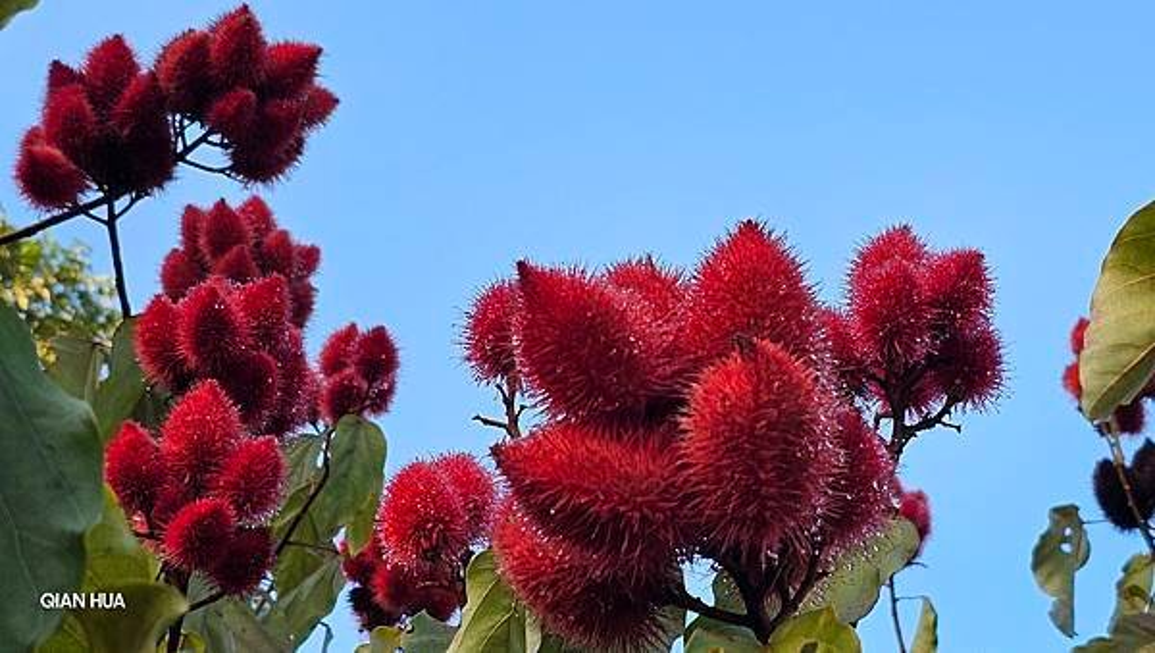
**Which has the larger depth value, the red spiky seed pod @ (755,449) or the red seed pod cluster on branch @ (235,314)?
A) the red spiky seed pod B) the red seed pod cluster on branch**
B

**Before I do anything, I need to know how wide the red spiky seed pod @ (755,449) is.
A) 0.017 metres B) 0.041 metres C) 0.027 metres D) 0.011 metres**
B

**I'm curious how wide the red seed pod cluster on branch @ (235,314) is.
A) 0.135 metres B) 0.087 metres**
B

